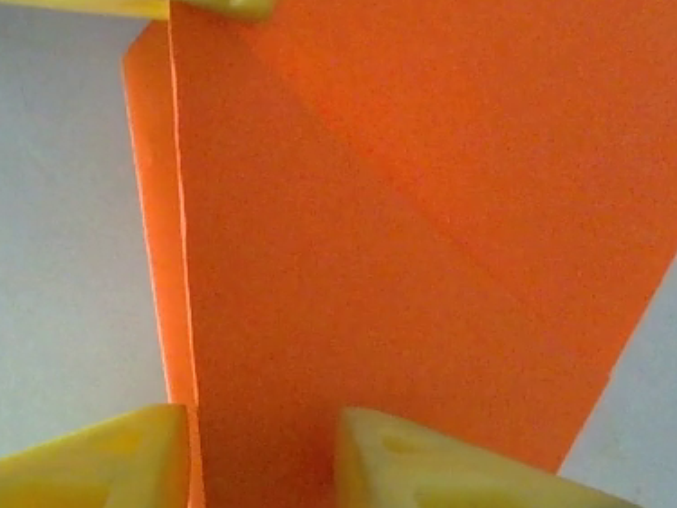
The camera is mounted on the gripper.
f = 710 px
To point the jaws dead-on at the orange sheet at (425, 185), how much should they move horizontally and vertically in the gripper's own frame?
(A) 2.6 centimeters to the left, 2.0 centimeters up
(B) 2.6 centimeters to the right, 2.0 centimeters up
B
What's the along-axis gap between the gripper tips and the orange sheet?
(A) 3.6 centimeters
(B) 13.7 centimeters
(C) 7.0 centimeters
A
